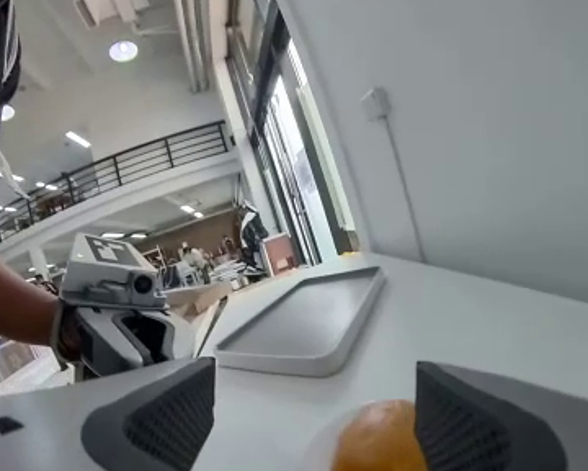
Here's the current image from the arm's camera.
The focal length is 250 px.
> depth check: the surface at 347,228 beyond the surface at 278,321? Yes or no?
yes
> What's the distance from my viewpoint to the surface at 293,23?
0.921 m
> quick check: the surface at 427,165 or the surface at 160,71 closer to cam?
the surface at 427,165
> What's the camera depth reading for the surface at 252,215?
4.135 m
> The surface at 392,347: more than 0.2 m from the lens or not? Yes or no?
yes
> The surface at 278,321 to the surface at 160,71, how far?
6.471 m
